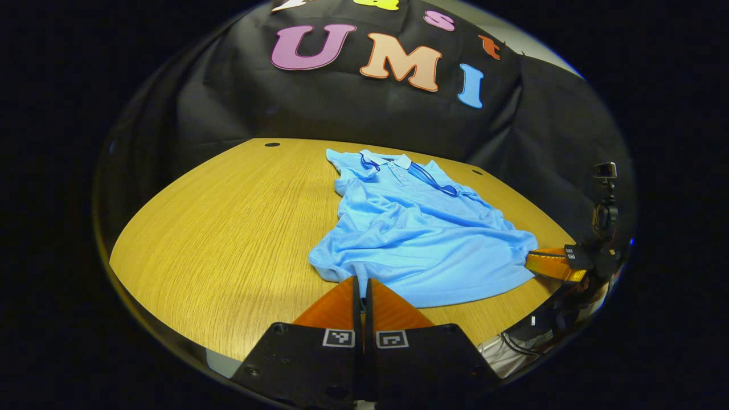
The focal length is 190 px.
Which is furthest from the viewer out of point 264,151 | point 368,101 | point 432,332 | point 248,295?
point 368,101

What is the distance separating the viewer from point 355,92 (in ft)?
1.817

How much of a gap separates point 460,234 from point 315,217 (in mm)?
202

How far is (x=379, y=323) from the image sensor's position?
8.1 centimetres

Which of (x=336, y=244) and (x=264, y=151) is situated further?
(x=264, y=151)

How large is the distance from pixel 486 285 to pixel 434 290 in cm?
7.5

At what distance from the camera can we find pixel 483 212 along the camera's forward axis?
31.4 cm

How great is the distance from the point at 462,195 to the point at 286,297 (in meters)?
0.393

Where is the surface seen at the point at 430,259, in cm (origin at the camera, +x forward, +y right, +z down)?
(19.3, 7.6, 6.6)

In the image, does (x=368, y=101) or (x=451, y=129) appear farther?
(x=451, y=129)

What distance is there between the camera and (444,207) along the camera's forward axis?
309 mm

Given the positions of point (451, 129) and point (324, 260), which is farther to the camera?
point (451, 129)

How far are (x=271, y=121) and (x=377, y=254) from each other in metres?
0.700

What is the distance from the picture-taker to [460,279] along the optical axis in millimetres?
170

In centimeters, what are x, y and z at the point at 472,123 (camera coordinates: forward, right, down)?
(66.2, 50.8, -46.1)

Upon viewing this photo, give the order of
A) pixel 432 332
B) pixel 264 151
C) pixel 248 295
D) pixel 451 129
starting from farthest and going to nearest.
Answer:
pixel 451 129 → pixel 264 151 → pixel 248 295 → pixel 432 332

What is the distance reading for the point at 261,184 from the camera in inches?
11.12

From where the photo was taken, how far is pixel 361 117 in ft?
2.034

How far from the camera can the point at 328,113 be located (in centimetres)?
59.4

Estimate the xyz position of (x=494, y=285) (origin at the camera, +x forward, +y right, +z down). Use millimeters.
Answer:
(163, 158, 106)

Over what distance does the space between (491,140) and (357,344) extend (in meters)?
1.036

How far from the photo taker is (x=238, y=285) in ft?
0.400

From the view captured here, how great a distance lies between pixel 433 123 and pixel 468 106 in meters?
0.223
